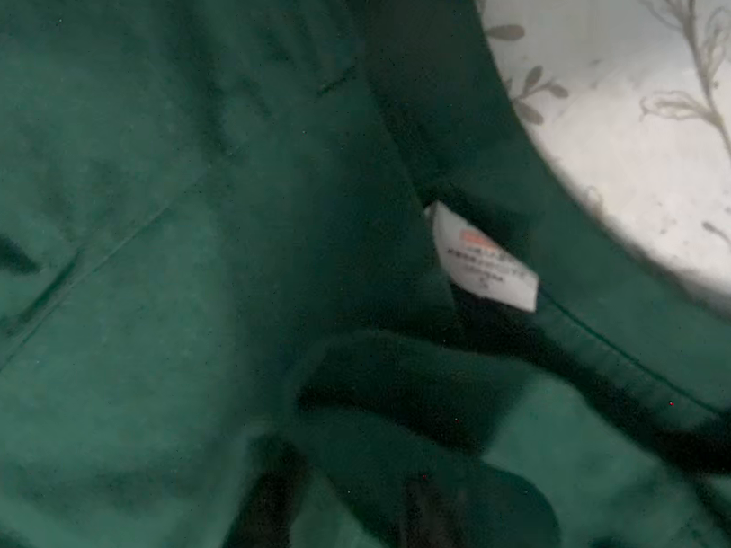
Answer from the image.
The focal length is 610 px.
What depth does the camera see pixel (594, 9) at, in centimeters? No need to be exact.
~13 cm
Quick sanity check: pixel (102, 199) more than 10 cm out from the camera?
yes
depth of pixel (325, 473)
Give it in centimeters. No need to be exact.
~10 cm
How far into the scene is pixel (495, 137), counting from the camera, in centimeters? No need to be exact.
~14 cm
